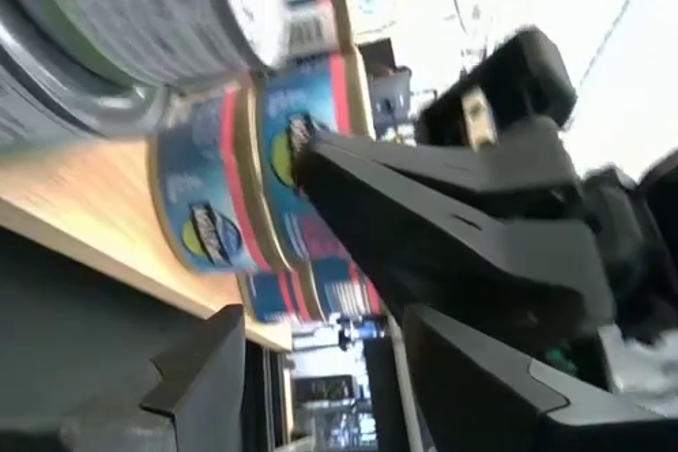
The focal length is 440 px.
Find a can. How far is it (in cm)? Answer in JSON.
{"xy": [215, 225], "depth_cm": 16.8}
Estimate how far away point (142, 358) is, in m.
0.240
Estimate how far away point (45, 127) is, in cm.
8.1
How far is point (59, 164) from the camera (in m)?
0.125
